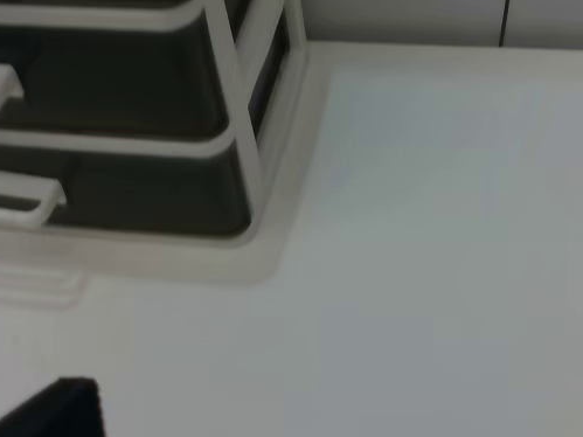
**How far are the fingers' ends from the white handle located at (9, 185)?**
Measured from the fingertips, the white handle located at (9, 185) is 0.401 m away.

